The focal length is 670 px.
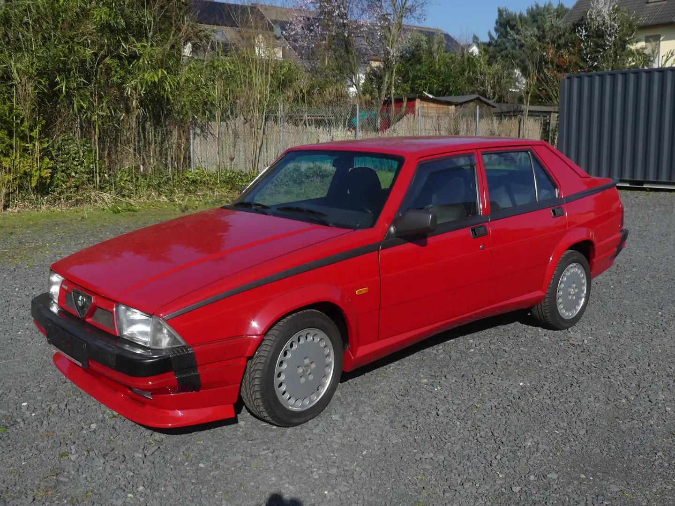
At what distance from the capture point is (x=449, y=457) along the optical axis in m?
3.57

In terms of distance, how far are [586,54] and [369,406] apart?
108ft

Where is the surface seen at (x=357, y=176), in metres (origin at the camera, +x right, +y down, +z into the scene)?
(0.14, -0.53, 4.64)

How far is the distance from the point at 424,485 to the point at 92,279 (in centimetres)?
211

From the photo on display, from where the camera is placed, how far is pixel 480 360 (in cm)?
492

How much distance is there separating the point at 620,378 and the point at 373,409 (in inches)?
70.2

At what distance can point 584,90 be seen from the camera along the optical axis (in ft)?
50.2

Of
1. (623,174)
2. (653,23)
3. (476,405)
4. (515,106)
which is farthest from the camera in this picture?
(653,23)

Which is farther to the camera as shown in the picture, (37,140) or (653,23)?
(653,23)

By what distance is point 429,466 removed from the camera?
3469 mm

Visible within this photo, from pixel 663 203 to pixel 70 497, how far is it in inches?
503

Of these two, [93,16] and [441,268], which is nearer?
[441,268]

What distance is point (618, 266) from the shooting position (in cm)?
772

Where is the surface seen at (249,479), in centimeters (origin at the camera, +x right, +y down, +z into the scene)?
(-43, 112, 333)

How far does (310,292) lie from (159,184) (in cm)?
998

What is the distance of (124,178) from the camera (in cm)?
1259

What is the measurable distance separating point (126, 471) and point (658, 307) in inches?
192

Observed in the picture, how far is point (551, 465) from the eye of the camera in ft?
11.4

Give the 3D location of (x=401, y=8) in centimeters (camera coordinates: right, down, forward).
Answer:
(240, -925, 2541)

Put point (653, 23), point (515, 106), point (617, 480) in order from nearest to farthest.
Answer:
point (617, 480)
point (515, 106)
point (653, 23)

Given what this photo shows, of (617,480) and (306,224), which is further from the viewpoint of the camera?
(306,224)

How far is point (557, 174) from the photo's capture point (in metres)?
5.49

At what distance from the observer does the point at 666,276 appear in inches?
283
